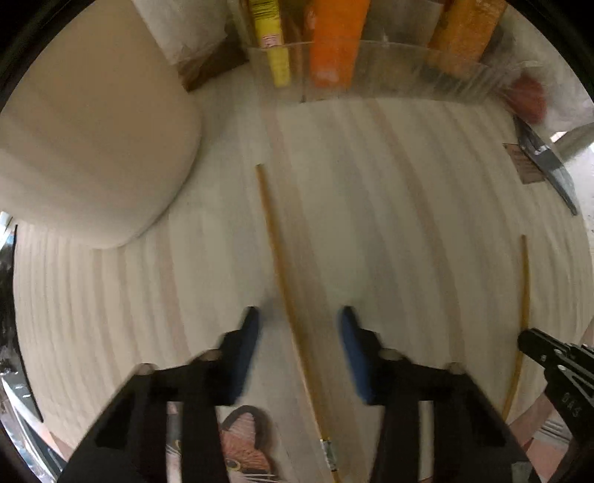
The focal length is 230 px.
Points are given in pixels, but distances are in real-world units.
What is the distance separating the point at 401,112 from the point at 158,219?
0.195m

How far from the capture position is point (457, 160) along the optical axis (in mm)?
127

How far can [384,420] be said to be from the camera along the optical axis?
0.048 metres

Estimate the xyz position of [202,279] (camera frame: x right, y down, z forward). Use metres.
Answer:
(-0.057, 0.017, 0.127)

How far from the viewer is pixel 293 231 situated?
126 millimetres

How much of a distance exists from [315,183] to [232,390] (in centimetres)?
11.4

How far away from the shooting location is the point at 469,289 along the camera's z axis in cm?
11.2

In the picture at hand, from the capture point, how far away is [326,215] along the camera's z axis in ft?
0.414

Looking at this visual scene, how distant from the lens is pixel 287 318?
0.390 feet

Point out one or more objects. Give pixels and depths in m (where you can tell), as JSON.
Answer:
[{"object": "pale rounded container", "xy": [92, 148]}, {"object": "striped table", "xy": [390, 222], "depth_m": 0.123}, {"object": "clear organizer", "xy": [371, 67]}]

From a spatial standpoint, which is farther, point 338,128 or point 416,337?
point 338,128

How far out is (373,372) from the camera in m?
0.069

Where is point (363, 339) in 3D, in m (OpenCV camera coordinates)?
(0.027, 0.036, 0.086)

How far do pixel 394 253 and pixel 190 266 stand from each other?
12.1 cm

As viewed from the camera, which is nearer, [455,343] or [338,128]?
[455,343]

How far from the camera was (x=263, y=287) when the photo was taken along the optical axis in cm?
12.4

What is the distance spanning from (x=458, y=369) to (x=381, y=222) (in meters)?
0.087

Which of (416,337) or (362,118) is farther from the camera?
(362,118)
